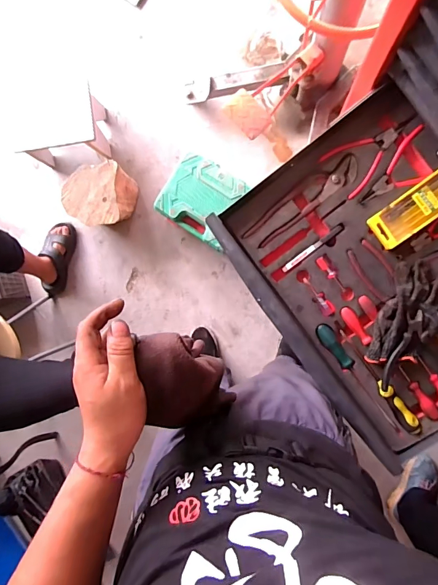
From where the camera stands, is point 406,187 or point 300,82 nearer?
point 406,187

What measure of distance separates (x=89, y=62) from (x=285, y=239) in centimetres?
123.0

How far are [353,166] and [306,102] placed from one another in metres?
0.659

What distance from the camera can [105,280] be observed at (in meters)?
1.451

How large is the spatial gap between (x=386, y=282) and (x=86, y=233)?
1.148 m

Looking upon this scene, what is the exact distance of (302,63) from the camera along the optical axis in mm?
1059

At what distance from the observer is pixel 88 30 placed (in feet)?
4.772

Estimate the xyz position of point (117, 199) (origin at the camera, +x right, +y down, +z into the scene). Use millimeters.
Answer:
(-348, -314, 1288)

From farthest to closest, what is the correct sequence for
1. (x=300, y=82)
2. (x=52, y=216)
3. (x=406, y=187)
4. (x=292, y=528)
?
1. (x=52, y=216)
2. (x=300, y=82)
3. (x=406, y=187)
4. (x=292, y=528)

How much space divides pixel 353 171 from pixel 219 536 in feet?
2.075

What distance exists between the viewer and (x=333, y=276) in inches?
27.65

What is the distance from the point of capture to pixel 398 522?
126.9 cm

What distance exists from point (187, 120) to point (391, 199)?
95.9 cm

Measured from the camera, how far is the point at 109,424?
333mm

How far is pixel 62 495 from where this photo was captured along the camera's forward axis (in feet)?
1.081

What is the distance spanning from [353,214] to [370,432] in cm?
40.4

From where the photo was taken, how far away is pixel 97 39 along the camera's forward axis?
145.5cm

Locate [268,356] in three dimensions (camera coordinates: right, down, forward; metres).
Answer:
(0.191, 0.249, 1.430)

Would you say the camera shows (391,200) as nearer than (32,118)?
Yes

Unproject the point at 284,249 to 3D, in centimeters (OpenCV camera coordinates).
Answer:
(12.5, -8.1, 71.5)

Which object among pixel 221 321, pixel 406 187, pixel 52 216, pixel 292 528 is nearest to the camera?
pixel 292 528

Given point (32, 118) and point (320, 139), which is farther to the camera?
point (32, 118)

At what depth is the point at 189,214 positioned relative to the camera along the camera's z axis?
121.9cm
